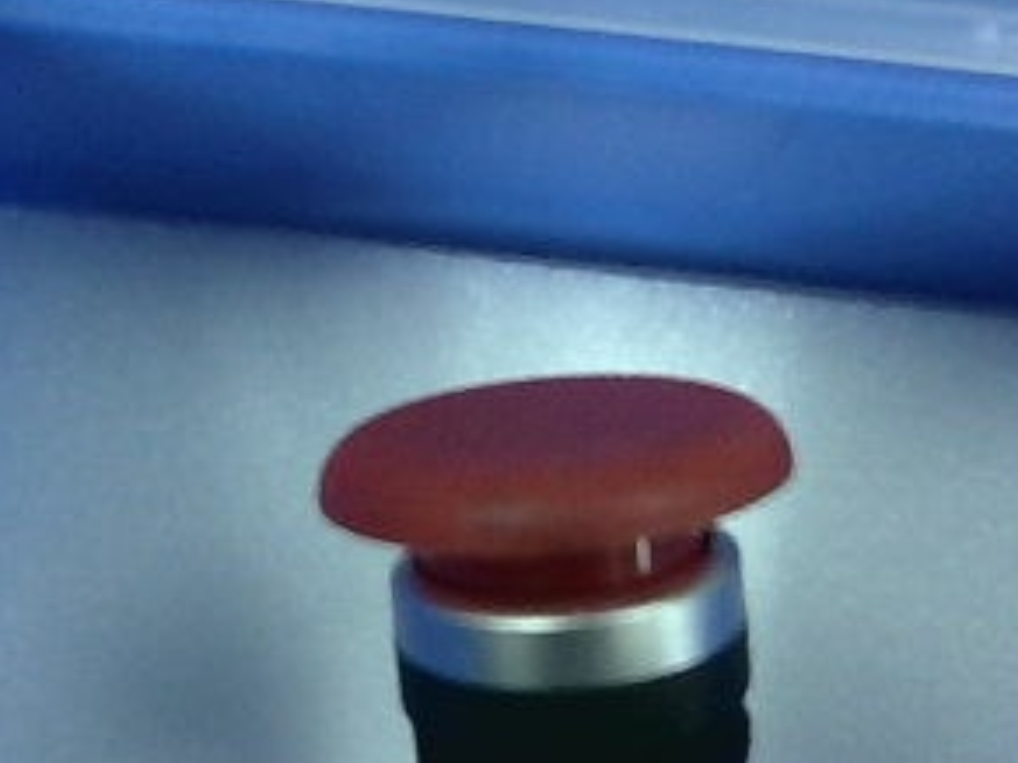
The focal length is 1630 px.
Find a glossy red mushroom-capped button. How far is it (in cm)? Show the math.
Position in the image: (533, 484)
Edges: (323, 486), (774, 486)
Size in pixels = 774 - 323 = 451 px
Real size: about 3.7 cm
Distance = focal length * real size / size in pixels = 1630 * 3.7 / 451 = 13.4 cm
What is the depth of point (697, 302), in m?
0.189
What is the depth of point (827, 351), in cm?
18.9
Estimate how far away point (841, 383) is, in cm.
18.9
